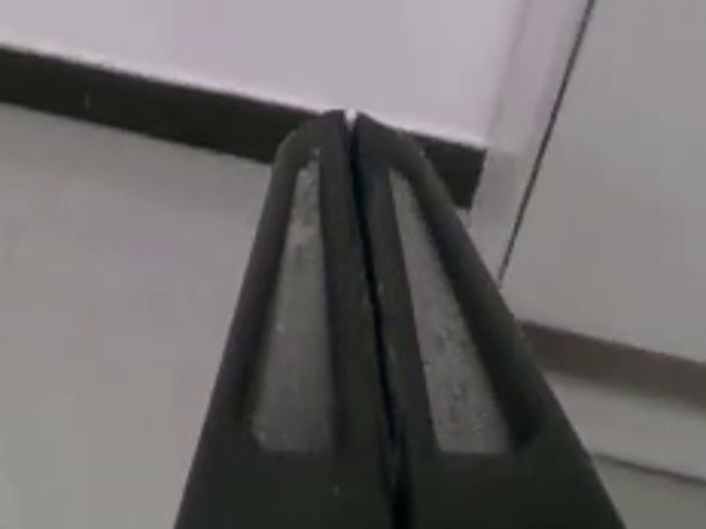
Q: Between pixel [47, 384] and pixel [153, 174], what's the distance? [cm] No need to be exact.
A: 20 centimetres.
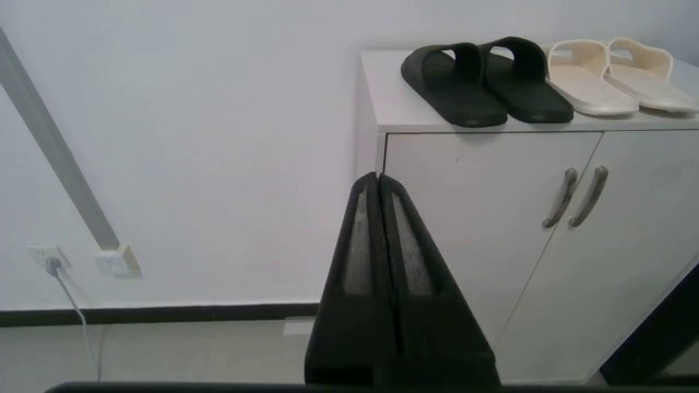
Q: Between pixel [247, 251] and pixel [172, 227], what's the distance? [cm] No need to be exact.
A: 15 centimetres.
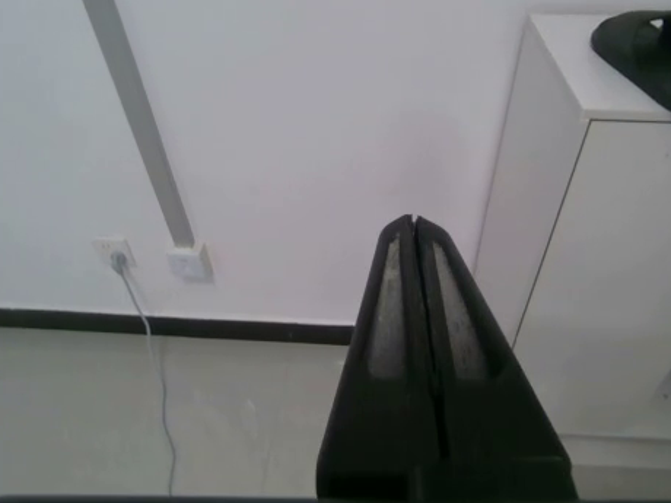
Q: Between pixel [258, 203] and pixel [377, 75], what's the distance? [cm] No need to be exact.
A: 26 centimetres.
